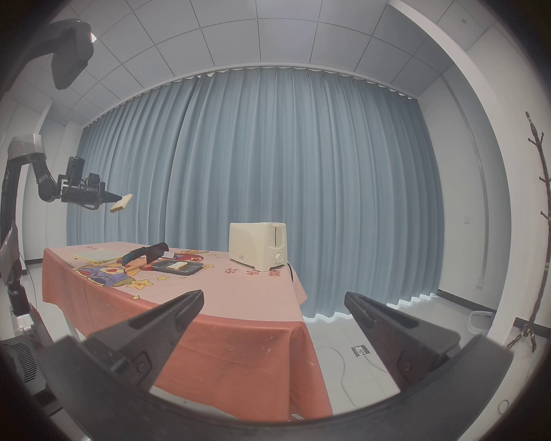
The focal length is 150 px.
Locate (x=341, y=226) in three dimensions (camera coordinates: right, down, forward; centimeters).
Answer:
(57.7, 5.9, 127.2)

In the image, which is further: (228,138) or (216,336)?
(228,138)

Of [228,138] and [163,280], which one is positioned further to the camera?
[228,138]

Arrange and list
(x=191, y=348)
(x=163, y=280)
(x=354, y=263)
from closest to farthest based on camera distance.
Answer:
(x=191, y=348) < (x=163, y=280) < (x=354, y=263)

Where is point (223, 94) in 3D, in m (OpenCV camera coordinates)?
(-0.591, -1.406, 1.320)

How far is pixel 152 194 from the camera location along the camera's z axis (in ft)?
4.21

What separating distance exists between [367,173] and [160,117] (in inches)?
96.92

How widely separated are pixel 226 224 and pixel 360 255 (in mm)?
1252

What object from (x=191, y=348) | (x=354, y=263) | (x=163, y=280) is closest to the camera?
(x=191, y=348)

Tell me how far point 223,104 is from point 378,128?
172.1 cm

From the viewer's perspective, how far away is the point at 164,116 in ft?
4.39

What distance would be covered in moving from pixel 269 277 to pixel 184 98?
85.29 inches

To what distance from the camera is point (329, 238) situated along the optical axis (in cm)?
128.2

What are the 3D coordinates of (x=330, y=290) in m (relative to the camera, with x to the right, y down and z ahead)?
(0.497, 0.646, 1.262)

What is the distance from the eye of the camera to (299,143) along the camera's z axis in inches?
51.49

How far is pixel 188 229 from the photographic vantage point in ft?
4.20

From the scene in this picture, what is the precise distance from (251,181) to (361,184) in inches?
40.39

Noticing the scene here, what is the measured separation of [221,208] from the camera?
1.27 m

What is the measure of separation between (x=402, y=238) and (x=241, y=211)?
1.62 m

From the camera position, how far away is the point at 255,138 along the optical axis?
4.254ft

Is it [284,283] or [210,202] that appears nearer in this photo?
[284,283]

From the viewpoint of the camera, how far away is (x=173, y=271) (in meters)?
0.38

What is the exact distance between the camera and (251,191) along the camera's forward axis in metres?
1.27
